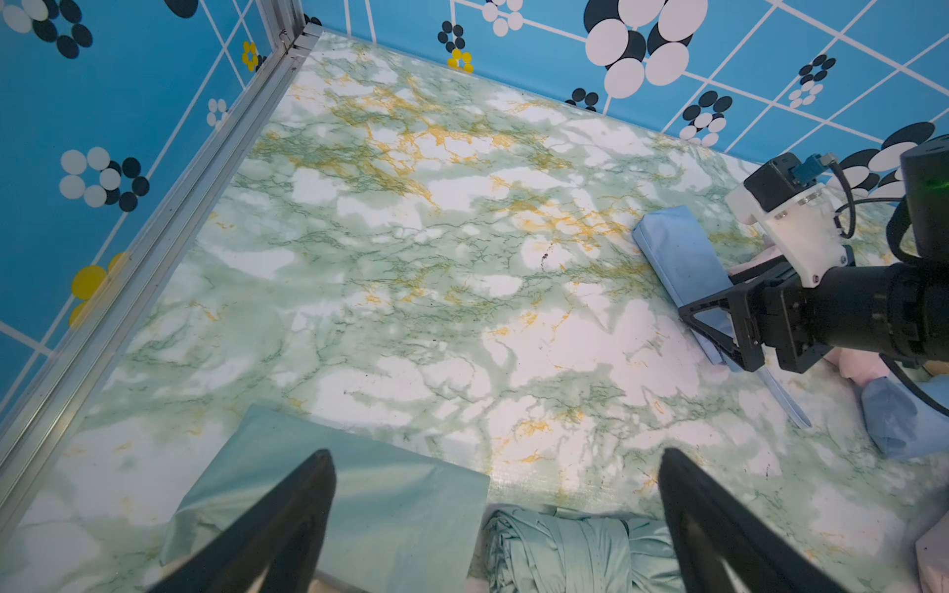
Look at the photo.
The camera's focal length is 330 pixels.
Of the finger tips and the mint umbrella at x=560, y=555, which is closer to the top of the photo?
The finger tips
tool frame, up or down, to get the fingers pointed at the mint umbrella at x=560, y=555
Down
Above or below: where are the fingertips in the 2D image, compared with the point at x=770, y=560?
Above
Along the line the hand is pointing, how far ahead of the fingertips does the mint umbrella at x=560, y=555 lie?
Approx. 56 millimeters
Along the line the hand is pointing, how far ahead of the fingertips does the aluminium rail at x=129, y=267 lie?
Approx. 217 millimeters
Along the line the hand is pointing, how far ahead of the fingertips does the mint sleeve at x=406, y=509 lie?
Approx. 63 millimeters
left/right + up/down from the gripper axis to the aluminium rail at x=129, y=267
336 millimeters to the left; 42 millimeters down
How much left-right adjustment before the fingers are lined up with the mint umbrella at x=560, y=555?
46 millimeters to the right
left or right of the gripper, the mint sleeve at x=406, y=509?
Left
